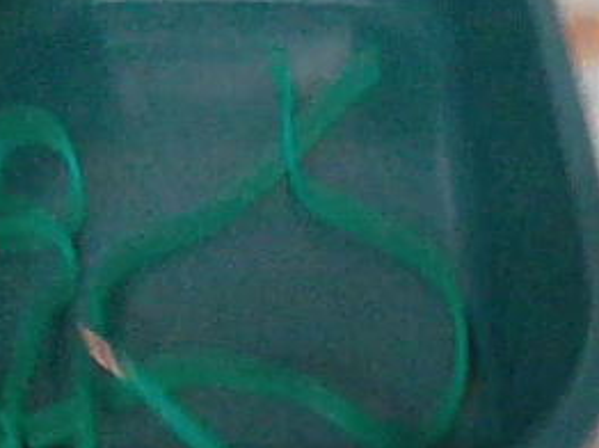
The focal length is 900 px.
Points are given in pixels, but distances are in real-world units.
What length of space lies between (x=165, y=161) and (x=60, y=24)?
66 millimetres

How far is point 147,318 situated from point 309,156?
66mm

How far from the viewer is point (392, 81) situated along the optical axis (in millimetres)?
268

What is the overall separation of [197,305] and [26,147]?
3.06 inches

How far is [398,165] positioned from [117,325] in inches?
3.35

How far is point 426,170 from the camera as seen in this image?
0.24 meters

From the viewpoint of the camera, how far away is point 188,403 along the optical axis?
0.639 feet

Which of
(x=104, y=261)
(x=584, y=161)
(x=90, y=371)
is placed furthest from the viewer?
(x=104, y=261)

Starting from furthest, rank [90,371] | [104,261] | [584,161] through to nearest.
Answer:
1. [104,261]
2. [90,371]
3. [584,161]

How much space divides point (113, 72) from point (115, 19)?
0.02 m

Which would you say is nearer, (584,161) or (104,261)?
(584,161)

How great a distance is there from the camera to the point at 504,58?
20.6 cm

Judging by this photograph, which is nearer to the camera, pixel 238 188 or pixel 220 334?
pixel 220 334

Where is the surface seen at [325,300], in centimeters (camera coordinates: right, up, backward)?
(0.6, -1.8, -21.3)

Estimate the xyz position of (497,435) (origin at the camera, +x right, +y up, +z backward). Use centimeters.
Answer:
(4.1, -4.4, -18.1)

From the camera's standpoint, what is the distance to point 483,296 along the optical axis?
0.20 meters

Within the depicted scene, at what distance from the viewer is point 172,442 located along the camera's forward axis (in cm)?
18.8

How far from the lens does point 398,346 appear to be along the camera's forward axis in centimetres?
20.1

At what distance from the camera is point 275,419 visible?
0.623 feet

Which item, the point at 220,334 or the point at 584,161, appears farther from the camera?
the point at 220,334

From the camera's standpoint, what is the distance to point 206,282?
0.723ft

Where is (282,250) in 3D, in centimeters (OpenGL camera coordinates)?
(-0.4, -0.7, -22.6)

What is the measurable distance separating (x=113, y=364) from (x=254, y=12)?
0.14 meters
